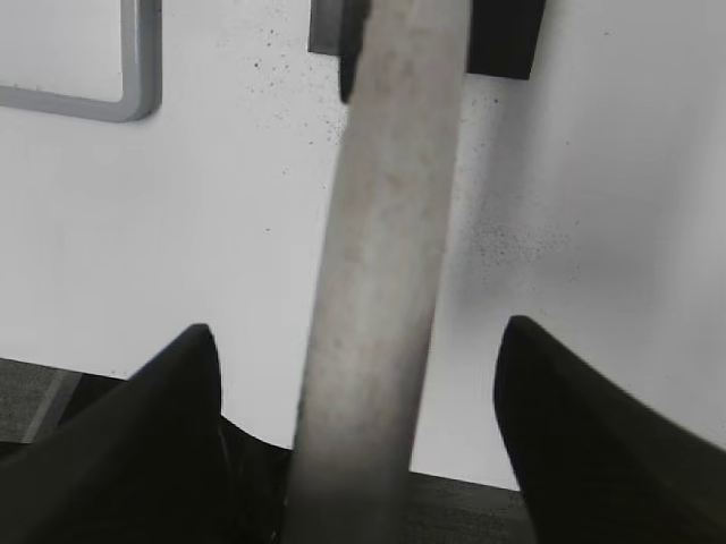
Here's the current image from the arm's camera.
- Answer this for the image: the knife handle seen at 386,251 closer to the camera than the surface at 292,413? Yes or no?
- yes
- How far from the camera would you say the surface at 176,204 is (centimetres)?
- 23.3 centimetres
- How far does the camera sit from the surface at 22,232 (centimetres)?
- 24.6 centimetres
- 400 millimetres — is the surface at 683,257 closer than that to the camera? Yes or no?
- yes
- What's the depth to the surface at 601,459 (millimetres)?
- 79 millimetres
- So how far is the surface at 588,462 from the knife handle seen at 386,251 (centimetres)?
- 4.3 centimetres
